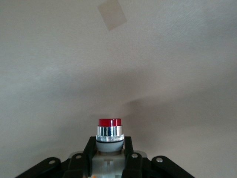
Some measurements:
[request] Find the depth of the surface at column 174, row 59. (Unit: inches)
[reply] about 6.4 in
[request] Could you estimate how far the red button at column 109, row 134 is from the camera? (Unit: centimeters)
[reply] about 13.6 cm
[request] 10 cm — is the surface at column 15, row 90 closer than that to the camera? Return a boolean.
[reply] false
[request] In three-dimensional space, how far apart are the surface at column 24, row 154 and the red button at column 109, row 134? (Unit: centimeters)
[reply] about 17.2 cm
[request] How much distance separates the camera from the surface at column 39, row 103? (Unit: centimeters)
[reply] about 19.5 cm
